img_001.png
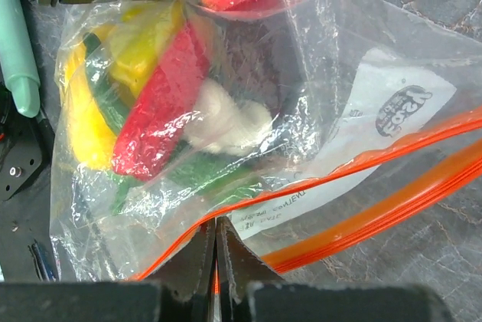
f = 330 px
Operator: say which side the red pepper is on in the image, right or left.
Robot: left
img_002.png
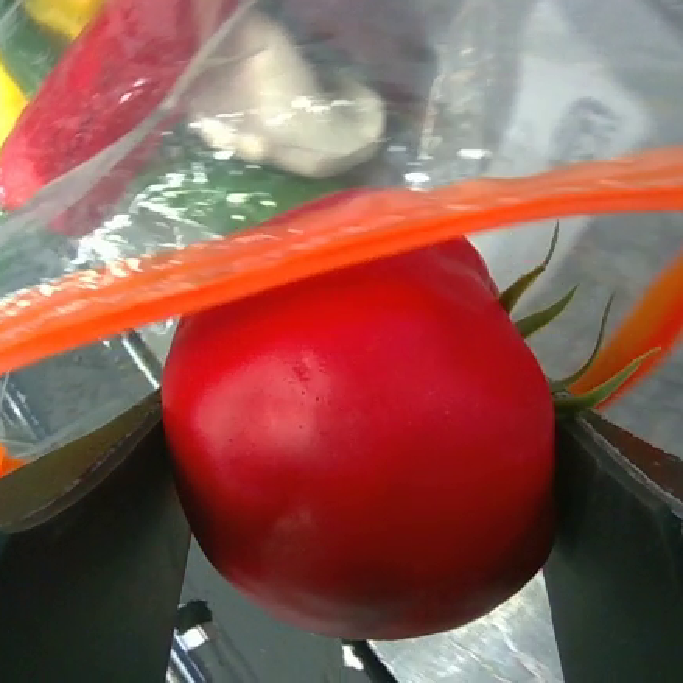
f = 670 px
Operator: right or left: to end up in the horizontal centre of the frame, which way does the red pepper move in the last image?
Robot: right
